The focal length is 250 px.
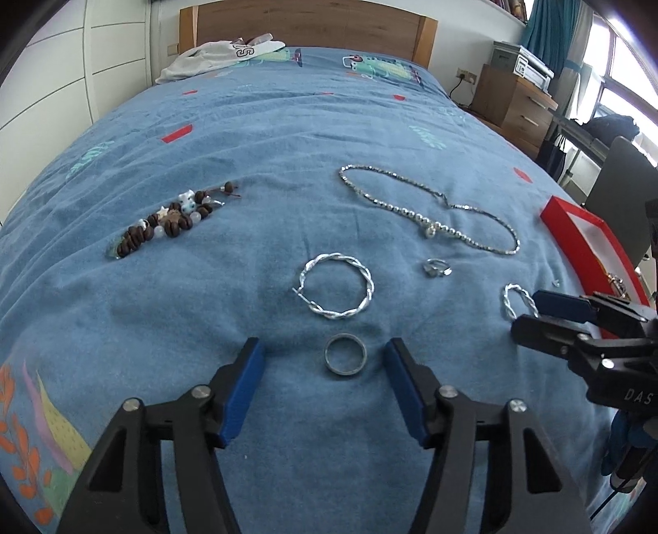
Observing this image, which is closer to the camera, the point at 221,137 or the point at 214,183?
the point at 214,183

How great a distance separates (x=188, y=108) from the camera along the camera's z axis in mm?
321

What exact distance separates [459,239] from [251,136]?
0.223 metres

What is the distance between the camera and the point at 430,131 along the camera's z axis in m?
0.346

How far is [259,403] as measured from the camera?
9.4 centimetres

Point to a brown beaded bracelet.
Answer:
(173,222)

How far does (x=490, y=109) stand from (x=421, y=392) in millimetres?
1943

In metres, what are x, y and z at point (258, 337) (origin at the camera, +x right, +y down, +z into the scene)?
(-0.031, 0.028, 0.111)

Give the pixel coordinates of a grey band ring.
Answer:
(344, 354)

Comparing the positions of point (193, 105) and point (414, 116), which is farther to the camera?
point (414, 116)

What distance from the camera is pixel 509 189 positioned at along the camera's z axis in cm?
25.5

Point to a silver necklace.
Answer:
(428, 210)

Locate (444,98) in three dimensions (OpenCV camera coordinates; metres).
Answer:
(0.541, -0.812, 0.846)

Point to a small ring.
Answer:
(437, 268)

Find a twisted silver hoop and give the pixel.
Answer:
[335, 286]

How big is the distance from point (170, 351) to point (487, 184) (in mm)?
340

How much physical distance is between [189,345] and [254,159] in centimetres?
16.3

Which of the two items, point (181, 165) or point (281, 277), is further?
point (181, 165)

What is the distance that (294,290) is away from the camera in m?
0.128

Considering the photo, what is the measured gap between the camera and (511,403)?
61 millimetres

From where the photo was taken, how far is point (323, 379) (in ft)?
0.341

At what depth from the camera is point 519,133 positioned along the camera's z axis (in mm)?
1119
